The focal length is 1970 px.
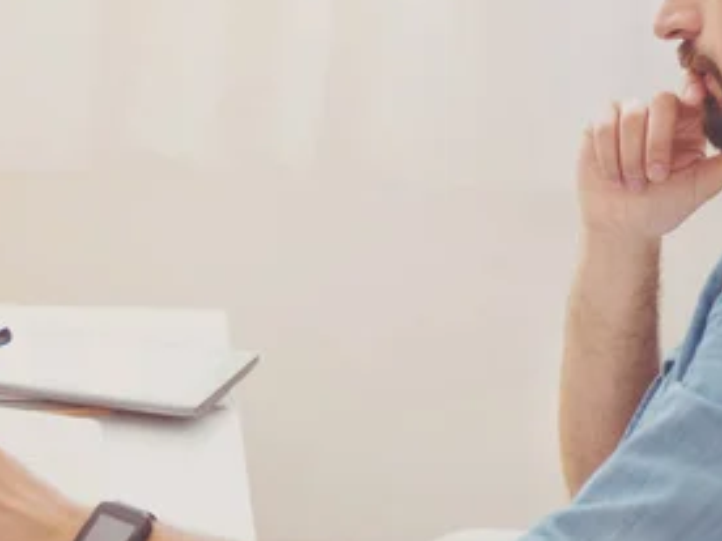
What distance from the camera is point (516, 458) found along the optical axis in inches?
114

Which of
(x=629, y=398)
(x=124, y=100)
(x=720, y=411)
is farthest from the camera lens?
(x=124, y=100)

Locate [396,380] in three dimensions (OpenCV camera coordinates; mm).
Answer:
(51, 159, 2860)

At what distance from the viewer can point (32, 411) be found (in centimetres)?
157

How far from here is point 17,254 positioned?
2.78m

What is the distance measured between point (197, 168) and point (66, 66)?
0.24 m

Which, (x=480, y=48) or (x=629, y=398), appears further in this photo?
(x=480, y=48)

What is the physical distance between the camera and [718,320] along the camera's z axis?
3.58ft

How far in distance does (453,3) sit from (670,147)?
43.0 inches

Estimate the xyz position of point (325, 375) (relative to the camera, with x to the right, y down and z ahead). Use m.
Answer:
(-0.05, 0.15, 2.85)

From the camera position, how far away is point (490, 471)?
2894 millimetres

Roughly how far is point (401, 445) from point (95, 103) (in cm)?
68

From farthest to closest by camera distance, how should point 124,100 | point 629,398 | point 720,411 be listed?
point 124,100
point 629,398
point 720,411

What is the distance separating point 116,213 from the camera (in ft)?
9.09

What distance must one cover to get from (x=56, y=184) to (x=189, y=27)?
1.00 ft

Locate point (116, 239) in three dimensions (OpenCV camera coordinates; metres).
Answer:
(-0.35, -0.04, 2.78)

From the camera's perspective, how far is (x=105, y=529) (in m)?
1.16

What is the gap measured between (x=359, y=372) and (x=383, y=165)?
1.08ft

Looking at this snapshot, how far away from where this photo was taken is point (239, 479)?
1.46 meters

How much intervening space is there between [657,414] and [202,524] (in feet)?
1.38

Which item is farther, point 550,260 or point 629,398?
point 550,260

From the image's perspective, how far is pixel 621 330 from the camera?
1.68m

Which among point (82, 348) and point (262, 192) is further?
point (262, 192)
